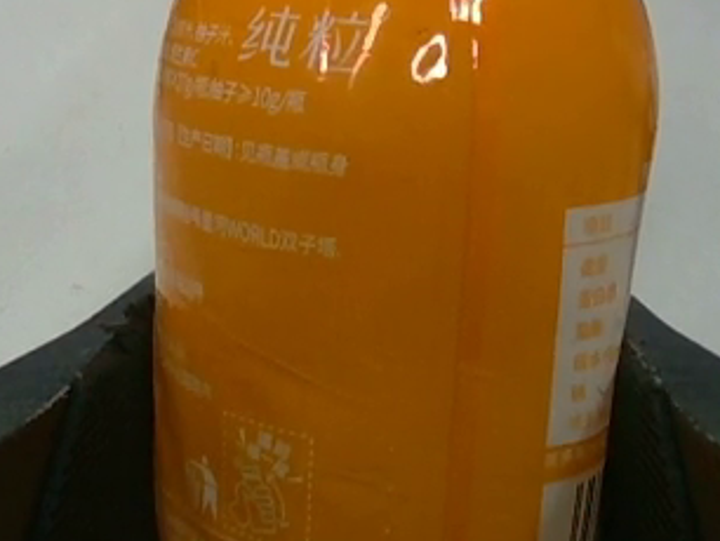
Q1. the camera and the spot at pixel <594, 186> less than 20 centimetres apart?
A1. Yep.

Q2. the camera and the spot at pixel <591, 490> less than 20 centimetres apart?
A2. Yep.

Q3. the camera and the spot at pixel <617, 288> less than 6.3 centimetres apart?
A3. Nope.

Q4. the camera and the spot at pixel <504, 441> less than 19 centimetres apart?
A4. Yep.

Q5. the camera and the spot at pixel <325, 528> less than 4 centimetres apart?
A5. Nope.

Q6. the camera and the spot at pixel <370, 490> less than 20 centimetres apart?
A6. Yep.

